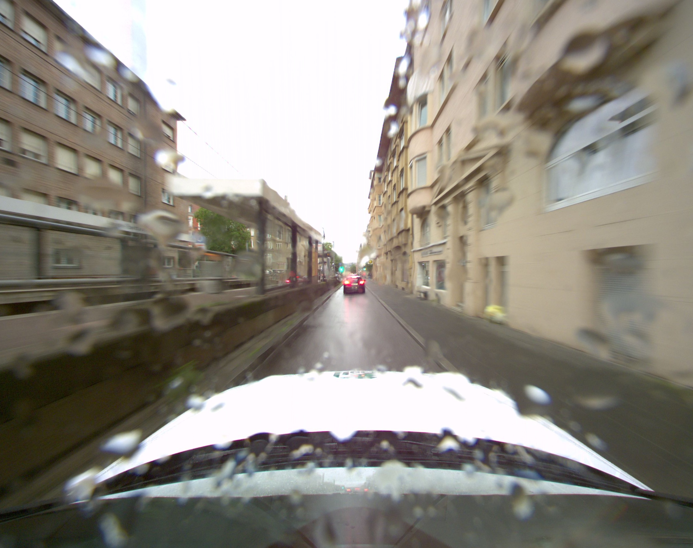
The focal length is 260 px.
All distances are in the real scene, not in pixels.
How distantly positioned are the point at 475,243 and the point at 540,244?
9.81ft

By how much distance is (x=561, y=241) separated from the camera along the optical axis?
207 inches

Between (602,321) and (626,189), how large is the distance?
2.25m

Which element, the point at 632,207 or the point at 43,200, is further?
the point at 43,200

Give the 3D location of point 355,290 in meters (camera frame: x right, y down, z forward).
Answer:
(0.29, 1.39, 20.19)

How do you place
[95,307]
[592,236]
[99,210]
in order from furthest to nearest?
[99,210], [592,236], [95,307]

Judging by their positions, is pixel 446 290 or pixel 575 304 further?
pixel 446 290

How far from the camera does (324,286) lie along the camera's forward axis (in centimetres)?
1785

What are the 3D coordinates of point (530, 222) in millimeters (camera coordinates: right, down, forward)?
(4268, -1174, 6190)

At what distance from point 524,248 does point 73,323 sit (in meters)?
8.25

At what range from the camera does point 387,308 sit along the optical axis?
11.0 m

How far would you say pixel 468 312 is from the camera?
914 centimetres

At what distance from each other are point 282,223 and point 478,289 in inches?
273

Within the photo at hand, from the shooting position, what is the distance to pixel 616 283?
4.45 m

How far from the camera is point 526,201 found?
6.33m

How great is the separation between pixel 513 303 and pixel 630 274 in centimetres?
276

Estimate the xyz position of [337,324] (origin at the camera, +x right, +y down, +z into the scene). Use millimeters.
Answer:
(-433, 1582, 7907)

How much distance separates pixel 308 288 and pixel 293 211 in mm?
4000

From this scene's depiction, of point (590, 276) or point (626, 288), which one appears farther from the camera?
point (590, 276)

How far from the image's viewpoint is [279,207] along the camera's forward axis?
733 cm

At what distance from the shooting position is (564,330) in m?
5.22

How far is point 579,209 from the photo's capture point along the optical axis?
4.84m

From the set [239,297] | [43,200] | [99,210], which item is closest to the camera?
[239,297]
